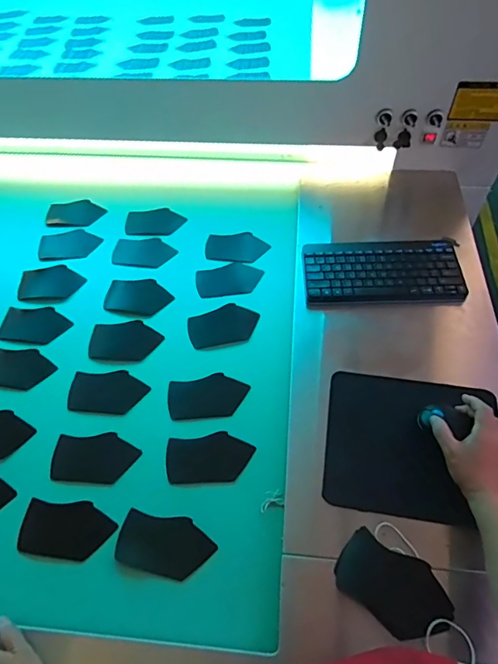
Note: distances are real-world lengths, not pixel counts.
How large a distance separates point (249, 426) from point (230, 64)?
1.248 meters

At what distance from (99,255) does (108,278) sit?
0.078 m

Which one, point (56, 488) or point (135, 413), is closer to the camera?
point (56, 488)

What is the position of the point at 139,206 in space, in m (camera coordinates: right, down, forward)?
(-0.250, -0.285, 1.035)

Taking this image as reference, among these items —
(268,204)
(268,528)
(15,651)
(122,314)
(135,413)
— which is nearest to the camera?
(15,651)

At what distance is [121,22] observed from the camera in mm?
1662

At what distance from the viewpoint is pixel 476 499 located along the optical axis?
1.879 feet

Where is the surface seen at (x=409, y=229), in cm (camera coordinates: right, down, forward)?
(35.6, -22.8, 101.0)

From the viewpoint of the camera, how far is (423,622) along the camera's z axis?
1.748 ft

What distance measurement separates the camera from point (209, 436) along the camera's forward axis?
0.707m

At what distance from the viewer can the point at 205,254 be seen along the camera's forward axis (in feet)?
3.120

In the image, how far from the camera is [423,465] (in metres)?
0.650

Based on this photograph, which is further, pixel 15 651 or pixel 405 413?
pixel 405 413

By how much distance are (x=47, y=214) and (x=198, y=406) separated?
23.98 inches

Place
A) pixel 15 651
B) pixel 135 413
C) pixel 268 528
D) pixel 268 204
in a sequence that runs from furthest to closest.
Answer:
pixel 268 204, pixel 135 413, pixel 268 528, pixel 15 651

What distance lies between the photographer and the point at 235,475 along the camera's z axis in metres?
0.678

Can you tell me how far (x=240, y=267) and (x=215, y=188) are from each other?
0.838ft

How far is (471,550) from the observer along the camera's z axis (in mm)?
589

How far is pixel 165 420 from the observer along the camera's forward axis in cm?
73.1

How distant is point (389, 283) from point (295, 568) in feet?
1.641

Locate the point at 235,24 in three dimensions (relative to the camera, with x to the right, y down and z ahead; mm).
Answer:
(-48, -1083, 1601)

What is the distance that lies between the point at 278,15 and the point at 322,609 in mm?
1813

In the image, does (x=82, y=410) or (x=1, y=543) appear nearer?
(x=1, y=543)
